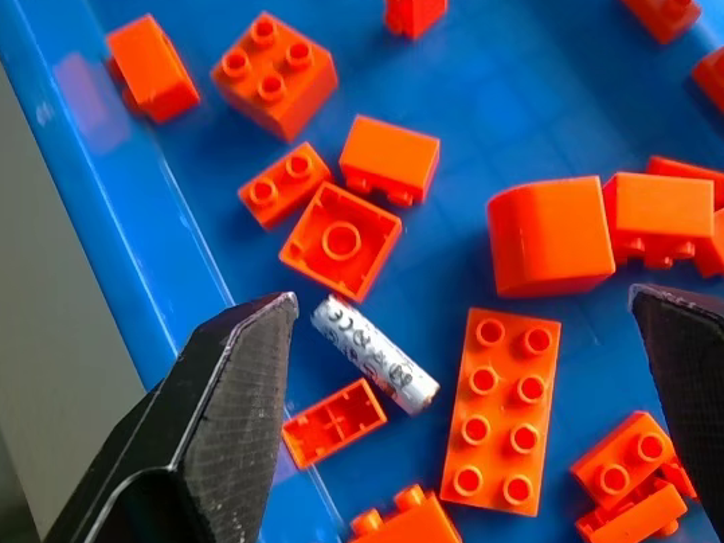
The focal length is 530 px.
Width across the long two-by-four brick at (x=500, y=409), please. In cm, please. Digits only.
3.0
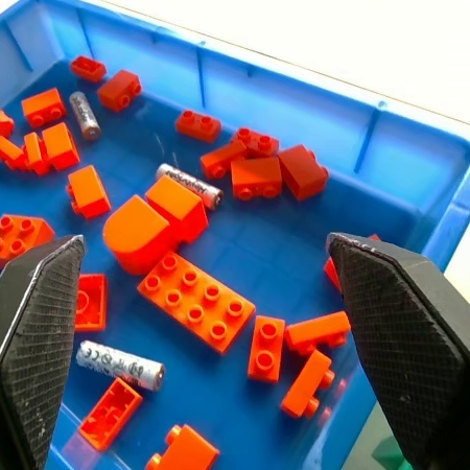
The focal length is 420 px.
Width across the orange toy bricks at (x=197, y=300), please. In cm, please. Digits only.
3.0
